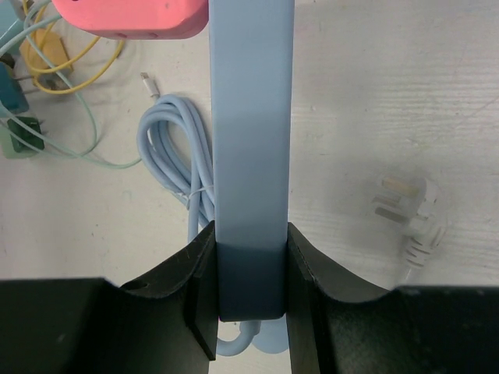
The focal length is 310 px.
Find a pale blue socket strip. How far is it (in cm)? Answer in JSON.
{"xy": [250, 30], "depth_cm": 9.4}
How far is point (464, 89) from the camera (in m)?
0.165
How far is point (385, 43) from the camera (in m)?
0.181
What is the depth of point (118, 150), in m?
0.304
